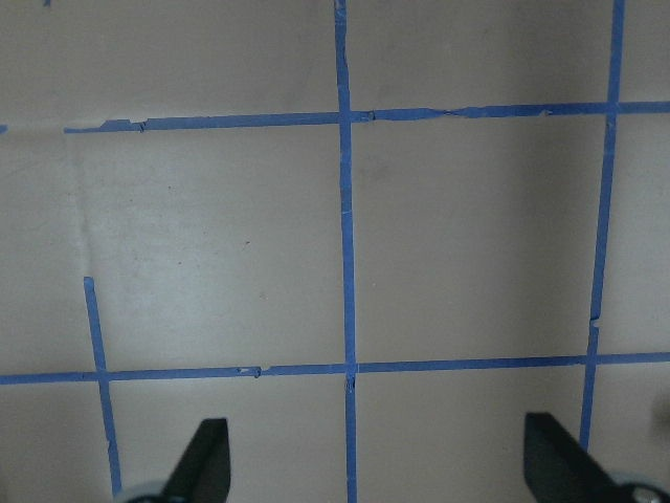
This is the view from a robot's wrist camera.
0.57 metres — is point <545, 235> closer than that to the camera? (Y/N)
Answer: Y
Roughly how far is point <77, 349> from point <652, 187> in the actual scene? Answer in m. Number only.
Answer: 0.570
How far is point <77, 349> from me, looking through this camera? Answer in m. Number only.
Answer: 0.475
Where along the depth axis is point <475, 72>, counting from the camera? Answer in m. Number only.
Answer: 0.425
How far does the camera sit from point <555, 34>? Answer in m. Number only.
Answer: 0.419
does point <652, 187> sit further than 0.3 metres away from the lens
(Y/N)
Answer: Y
